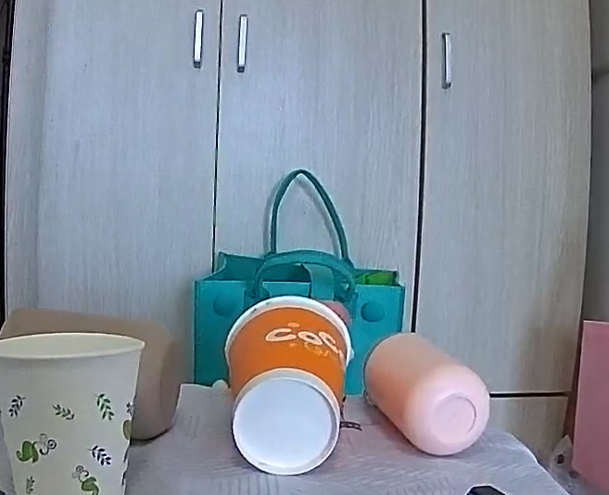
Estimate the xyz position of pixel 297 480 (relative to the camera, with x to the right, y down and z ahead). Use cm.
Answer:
(-0.3, 12.5, 35.8)

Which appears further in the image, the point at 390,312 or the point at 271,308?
the point at 390,312

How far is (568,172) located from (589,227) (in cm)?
12.1

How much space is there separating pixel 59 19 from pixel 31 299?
1.556 feet

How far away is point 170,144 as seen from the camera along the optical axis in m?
1.099

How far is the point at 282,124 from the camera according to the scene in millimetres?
1126

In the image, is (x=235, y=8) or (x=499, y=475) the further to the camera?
(x=235, y=8)

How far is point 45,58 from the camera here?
1.057 metres

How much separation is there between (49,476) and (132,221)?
0.856 m

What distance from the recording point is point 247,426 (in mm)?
363

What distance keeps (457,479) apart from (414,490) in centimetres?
3.3

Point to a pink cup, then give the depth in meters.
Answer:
(428, 396), 0.402 meters

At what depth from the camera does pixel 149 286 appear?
1.107m

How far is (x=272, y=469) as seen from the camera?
0.364 m

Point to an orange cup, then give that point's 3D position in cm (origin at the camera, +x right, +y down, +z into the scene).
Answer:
[289,385], at (-0.8, 7.3, 36.3)

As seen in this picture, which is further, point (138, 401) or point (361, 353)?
point (361, 353)

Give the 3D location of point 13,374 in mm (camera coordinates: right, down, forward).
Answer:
(-121, 51, 266)

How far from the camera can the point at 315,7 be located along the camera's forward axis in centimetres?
112.3

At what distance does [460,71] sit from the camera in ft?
3.841

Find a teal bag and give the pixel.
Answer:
(233, 290)

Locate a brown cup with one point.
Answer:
(155, 375)
